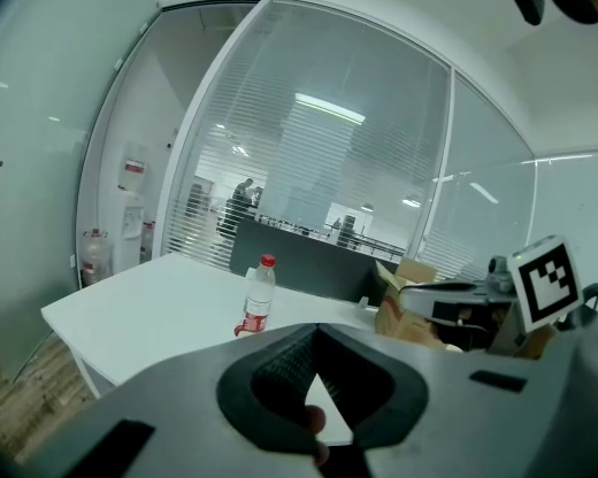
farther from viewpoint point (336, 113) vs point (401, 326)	point (336, 113)
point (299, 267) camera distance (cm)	74.6
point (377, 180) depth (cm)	74.8
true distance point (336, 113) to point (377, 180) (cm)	38.1
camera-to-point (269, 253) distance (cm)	73.2
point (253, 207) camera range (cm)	77.1
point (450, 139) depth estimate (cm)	67.3
